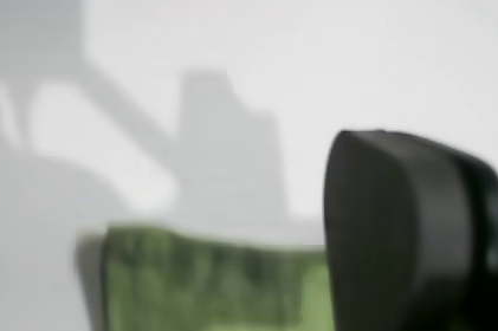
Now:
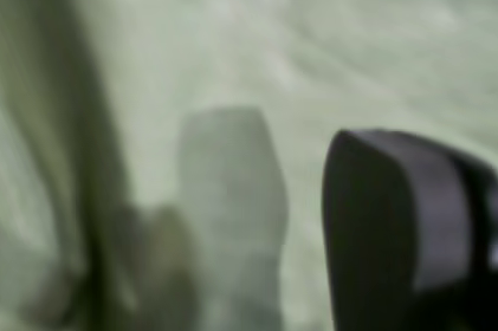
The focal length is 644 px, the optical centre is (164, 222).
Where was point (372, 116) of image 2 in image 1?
out of view
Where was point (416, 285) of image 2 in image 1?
on the gripper
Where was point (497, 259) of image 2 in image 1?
on the gripper
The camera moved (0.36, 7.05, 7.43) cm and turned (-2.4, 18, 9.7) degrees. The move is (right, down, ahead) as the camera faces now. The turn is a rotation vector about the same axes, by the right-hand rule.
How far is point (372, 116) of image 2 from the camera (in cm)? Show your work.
Same point in image 1: out of view, so can't triangulate
Depth by eye ~ 15.2 cm
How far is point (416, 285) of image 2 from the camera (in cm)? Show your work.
Same point in image 1: it moves with the camera, so can't triangulate
Depth by eye ~ 7.4 cm
